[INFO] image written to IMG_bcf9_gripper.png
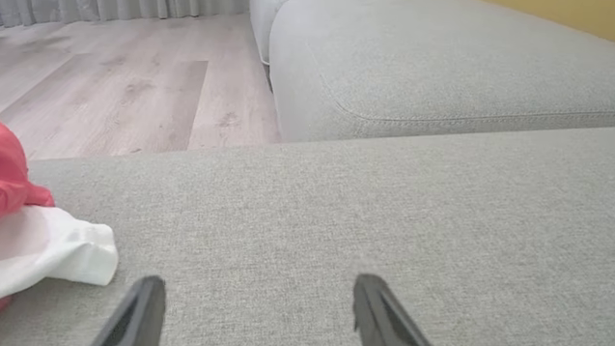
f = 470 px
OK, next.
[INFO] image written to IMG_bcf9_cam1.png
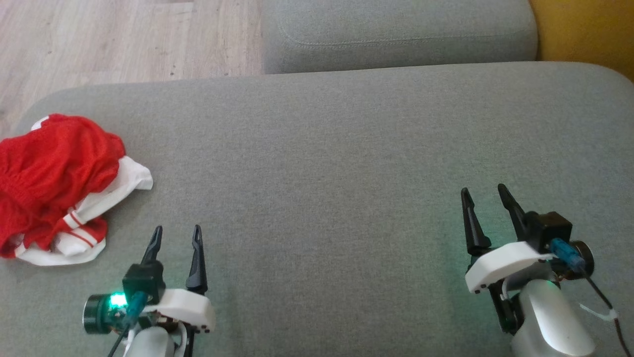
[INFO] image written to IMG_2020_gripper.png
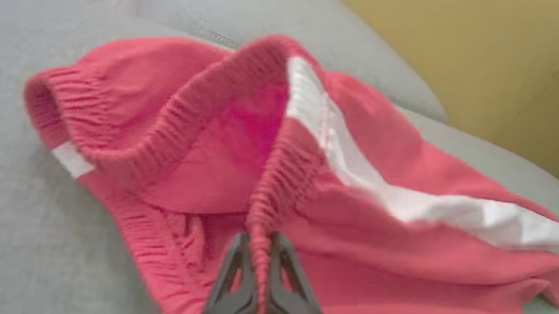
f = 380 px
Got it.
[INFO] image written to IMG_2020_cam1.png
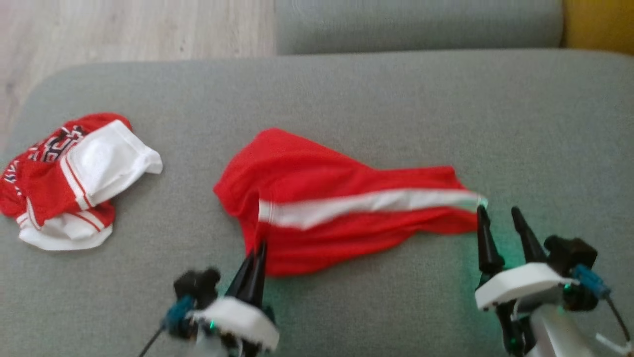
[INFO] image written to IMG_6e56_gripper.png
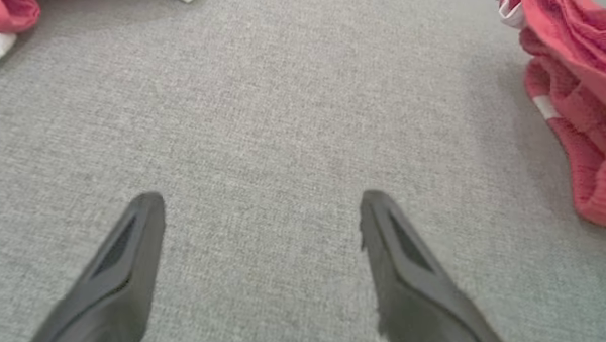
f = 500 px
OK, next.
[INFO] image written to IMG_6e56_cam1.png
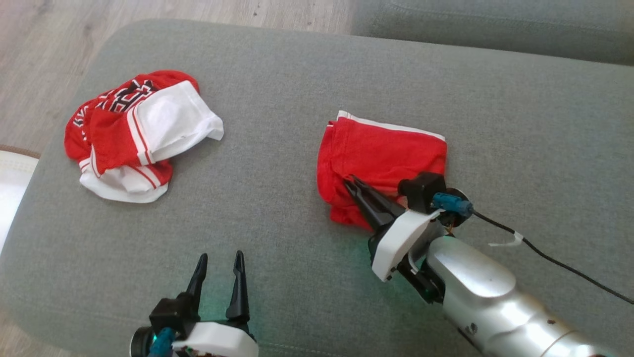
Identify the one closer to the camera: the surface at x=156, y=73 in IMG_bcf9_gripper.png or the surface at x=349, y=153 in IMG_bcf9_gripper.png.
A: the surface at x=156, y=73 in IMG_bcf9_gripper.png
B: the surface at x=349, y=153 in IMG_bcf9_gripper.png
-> B
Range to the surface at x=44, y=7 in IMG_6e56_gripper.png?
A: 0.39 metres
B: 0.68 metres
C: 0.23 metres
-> C
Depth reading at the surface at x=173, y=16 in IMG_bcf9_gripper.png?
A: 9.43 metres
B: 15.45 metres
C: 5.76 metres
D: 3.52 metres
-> D
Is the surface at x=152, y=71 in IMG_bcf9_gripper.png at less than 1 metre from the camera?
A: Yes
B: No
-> B
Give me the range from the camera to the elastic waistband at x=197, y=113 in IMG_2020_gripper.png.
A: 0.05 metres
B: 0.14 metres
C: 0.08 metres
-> B
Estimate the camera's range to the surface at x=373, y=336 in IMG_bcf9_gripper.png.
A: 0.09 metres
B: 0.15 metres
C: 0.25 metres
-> A
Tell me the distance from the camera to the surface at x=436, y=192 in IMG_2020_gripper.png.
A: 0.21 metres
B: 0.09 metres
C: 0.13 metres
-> A
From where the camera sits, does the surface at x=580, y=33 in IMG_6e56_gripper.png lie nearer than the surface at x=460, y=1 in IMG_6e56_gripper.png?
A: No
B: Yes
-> B
